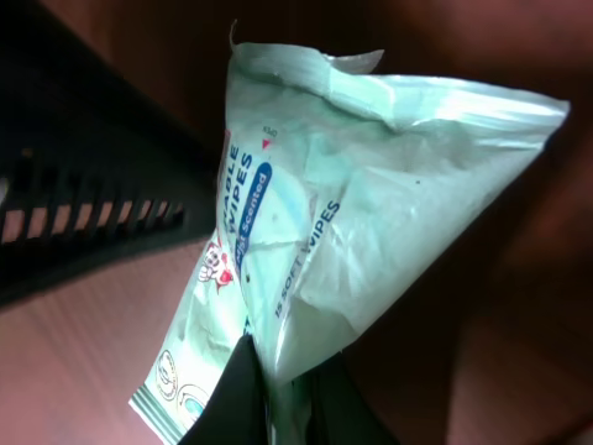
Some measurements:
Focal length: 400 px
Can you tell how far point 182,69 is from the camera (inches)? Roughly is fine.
5 inches.
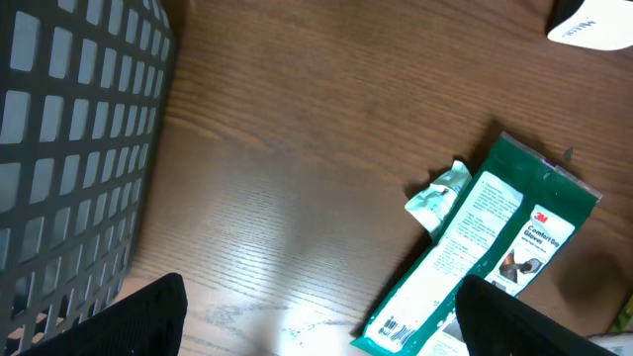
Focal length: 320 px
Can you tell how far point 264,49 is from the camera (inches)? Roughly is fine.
14 inches.
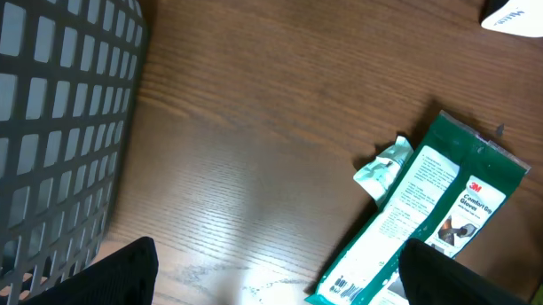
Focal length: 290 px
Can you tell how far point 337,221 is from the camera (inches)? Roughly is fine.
15 inches.
